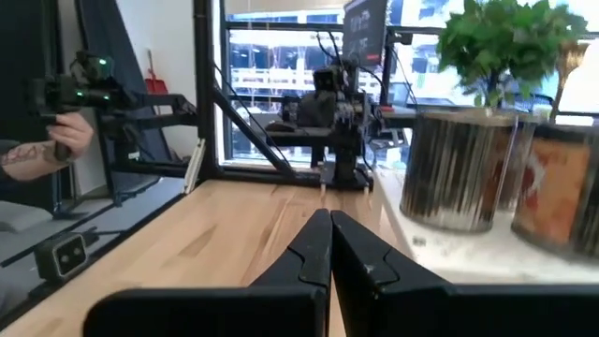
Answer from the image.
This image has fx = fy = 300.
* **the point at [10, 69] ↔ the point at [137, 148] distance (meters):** 1.85
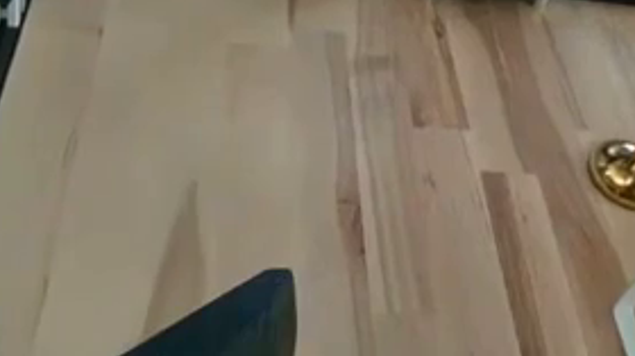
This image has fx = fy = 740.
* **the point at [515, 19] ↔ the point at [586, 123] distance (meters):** 0.13
